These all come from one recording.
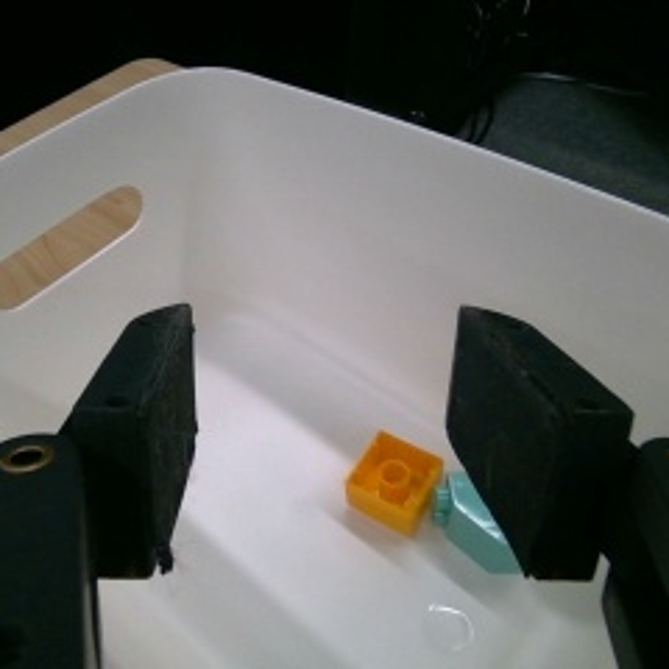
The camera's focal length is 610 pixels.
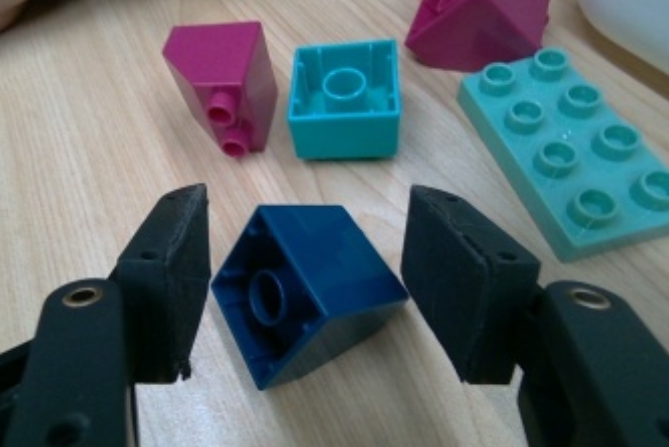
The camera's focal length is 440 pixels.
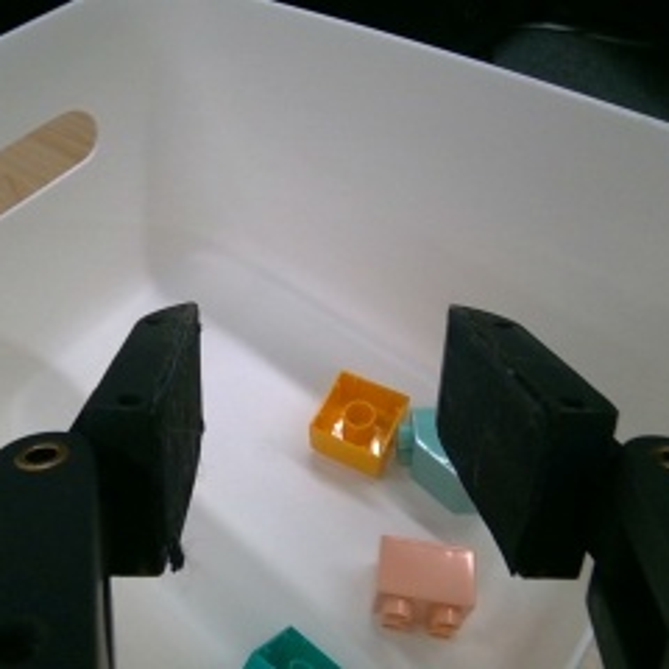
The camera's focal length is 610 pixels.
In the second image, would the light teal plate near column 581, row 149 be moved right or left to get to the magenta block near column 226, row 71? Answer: left
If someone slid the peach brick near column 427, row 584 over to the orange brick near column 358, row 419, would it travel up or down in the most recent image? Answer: up
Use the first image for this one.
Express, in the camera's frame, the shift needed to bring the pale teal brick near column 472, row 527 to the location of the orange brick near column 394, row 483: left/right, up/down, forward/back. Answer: 24 millimeters left, 9 millimeters up and 33 millimeters forward
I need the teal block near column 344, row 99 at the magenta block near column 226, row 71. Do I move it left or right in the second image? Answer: left
